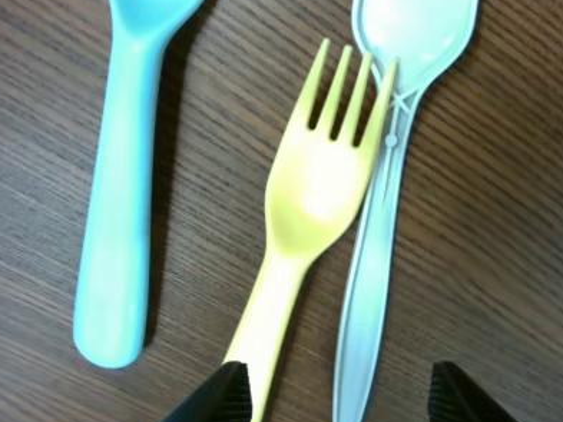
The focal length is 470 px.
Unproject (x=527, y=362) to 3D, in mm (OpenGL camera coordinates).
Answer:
(77, -48, -136)

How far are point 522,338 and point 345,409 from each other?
6.2cm

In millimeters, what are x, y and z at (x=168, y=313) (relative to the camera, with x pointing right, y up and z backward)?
(-35, -33, -153)

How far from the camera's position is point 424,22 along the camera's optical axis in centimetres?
10.8

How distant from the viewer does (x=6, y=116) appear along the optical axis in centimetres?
14.1

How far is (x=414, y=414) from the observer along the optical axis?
0.492 feet

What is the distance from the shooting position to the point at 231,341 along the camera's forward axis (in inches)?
6.01

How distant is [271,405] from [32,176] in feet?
0.339

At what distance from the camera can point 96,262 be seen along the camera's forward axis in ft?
0.464

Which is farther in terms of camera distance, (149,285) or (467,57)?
(149,285)

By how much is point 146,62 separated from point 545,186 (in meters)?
0.108

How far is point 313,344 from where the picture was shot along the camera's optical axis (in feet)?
0.484

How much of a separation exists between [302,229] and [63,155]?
0.072 metres

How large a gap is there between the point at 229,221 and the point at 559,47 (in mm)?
99

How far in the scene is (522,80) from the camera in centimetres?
11.1

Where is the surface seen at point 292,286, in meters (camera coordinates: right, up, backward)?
(0.004, -0.022, -0.135)

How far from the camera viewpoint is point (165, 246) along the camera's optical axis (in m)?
0.145

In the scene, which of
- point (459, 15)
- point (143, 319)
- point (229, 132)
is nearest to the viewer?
point (459, 15)

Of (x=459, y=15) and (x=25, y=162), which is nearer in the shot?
(x=459, y=15)

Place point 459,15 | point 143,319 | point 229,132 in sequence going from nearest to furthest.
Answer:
point 459,15
point 229,132
point 143,319

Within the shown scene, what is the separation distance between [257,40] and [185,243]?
0.062 meters

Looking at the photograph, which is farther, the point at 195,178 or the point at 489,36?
the point at 195,178

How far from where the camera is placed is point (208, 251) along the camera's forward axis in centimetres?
14.3
